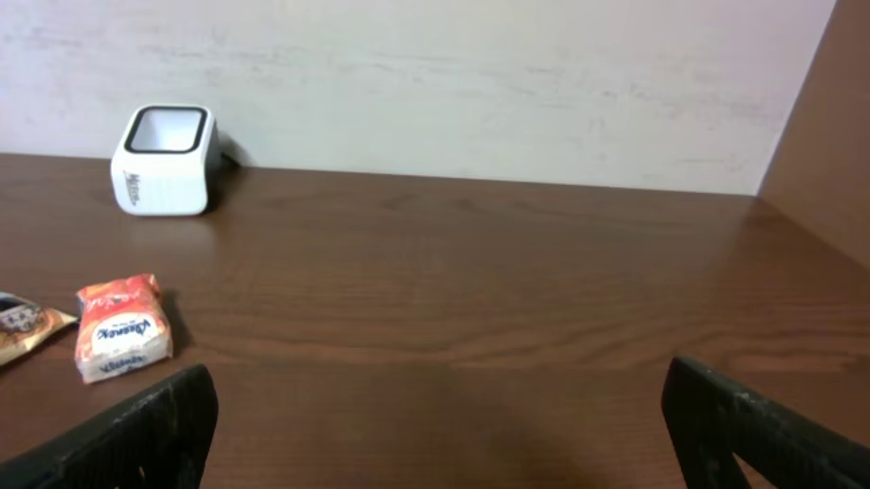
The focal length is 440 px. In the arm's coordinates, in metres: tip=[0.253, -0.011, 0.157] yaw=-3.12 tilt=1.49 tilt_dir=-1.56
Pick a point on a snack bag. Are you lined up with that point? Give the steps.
Snack bag: pixel (125, 334)
Where the gripper would land if it went straight down: below the picture
Gap right in the picture ≈ -0.189 m
Gap up in the picture ≈ 0.149 m
Picture right, in the arm's axes = (cos(yaw), sin(yaw)) = (cos(-3.12), sin(-3.12)) = (-1.000, -0.022)
Picture up, in the arm's axes = (-sin(yaw), cos(yaw)) = (0.022, -1.000)
Move = gap right × picture right + gap up × picture up = -0.189 × (-1.000, -0.022) + 0.149 × (0.022, -1.000) = (0.192, -0.145) m
Target = tip + move = (0.253, -0.011) + (0.192, -0.145) = (0.445, -0.156) m
Distance to move = √(0.192² + (-0.145)²) = 0.241 m
Lined up (within 0.02 m)? 0.241 ≥ 0.02, so no
